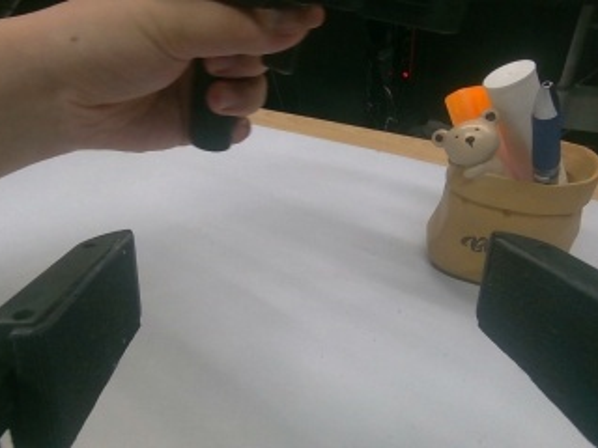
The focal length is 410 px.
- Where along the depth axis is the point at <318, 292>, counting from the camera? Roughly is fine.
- ~27 cm.
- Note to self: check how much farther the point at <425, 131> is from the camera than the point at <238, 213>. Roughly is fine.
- ~173 cm.
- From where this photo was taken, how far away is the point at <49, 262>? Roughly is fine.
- ~31 cm.
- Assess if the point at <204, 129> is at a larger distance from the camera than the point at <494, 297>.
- Yes.
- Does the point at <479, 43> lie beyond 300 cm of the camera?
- No.
